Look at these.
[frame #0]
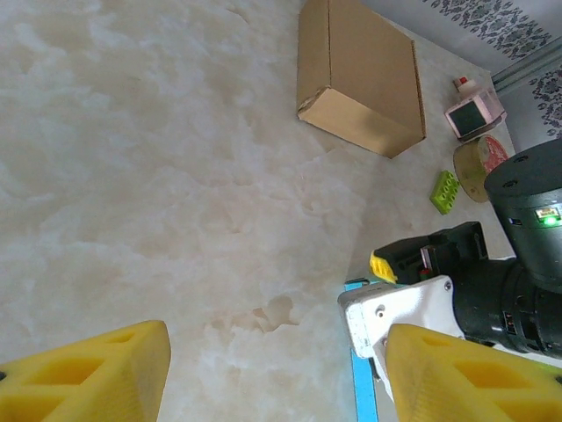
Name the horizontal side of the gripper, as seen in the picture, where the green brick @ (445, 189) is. right
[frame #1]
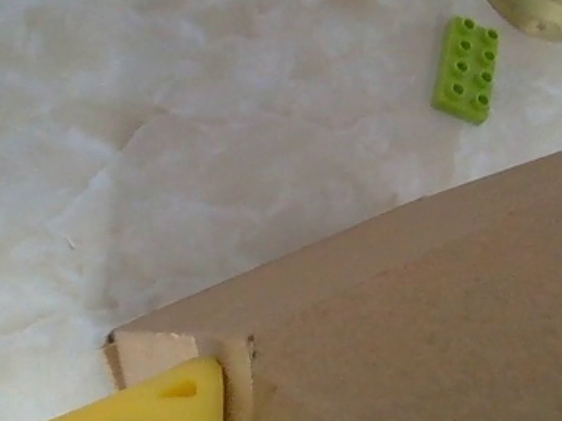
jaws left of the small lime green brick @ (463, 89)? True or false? True
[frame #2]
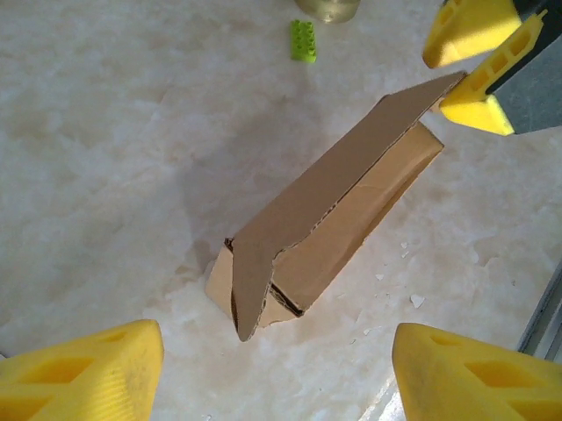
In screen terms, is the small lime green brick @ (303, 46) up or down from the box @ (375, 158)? up
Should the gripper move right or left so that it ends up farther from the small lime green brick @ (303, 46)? left
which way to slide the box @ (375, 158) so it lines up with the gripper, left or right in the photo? left
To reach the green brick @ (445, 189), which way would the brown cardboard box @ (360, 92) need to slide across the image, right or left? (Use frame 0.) right
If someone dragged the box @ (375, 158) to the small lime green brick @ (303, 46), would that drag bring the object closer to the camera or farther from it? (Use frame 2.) farther
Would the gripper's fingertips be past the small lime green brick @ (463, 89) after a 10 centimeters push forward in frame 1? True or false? False
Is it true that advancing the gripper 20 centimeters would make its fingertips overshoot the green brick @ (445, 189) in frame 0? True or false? False
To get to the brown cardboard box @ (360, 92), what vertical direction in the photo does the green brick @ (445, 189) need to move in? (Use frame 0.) up
